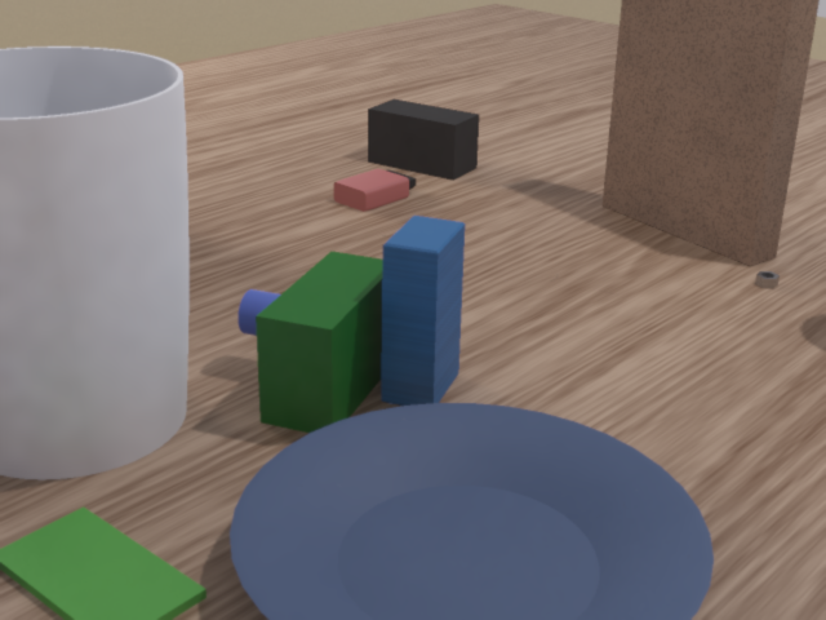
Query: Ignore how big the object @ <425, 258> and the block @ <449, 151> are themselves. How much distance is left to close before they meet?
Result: ~24.1 cm
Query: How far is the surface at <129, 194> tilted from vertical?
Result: ~2 deg
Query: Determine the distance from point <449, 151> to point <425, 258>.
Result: ~28.2 cm
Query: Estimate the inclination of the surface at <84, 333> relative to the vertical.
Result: ~4 deg
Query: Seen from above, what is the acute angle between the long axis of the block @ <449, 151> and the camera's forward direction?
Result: ~59 deg
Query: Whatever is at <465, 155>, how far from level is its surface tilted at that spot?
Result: ~90 deg
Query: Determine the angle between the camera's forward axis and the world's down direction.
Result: ~65 deg
